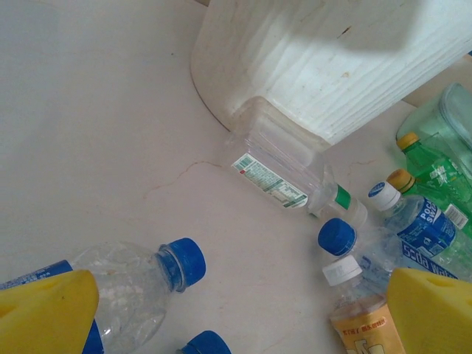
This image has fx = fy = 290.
<question>Moving forward 10 in along where it's aimed, does the hand stay short of the blue cap seen at (x=336, y=236)?</question>
<answer>No</answer>
<question>The gripper needs to line up with the blue-capped bottle seen at (x=136, y=278); what side-to-side move does that take (inches)?</question>
<answer>2.1 in left</answer>
<question>how far ahead of the gripper tips is the blue-capped bottle seen at (x=136, y=278) along its axis
I need it in inches.</question>
<answer>1.7 in</answer>
<question>Side of the blue cap seen at (x=336, y=236) with respect to the end effector: left or right?</question>
<answer>Right</answer>
